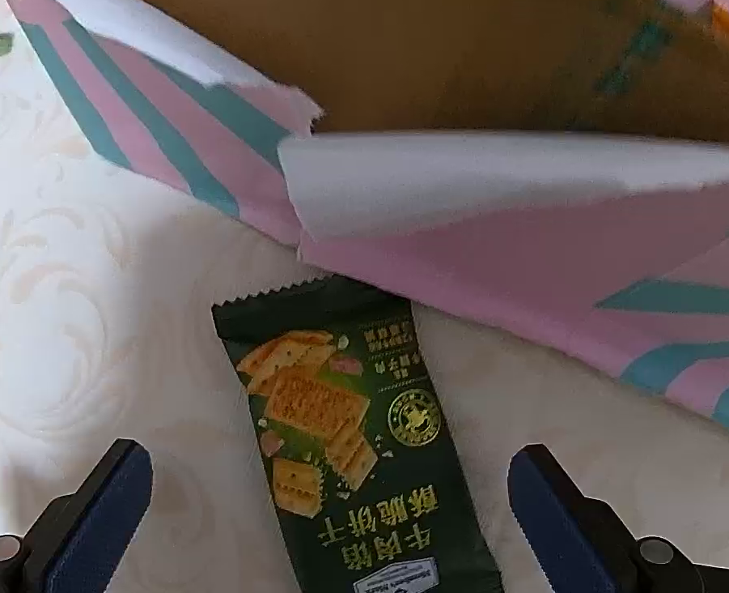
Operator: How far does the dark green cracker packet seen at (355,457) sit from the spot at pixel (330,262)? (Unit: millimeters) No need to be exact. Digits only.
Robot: 51
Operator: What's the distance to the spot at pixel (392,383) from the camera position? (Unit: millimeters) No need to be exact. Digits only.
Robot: 123
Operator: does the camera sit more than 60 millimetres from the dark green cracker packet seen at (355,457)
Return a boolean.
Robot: true
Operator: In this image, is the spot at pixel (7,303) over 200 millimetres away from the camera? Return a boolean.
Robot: false
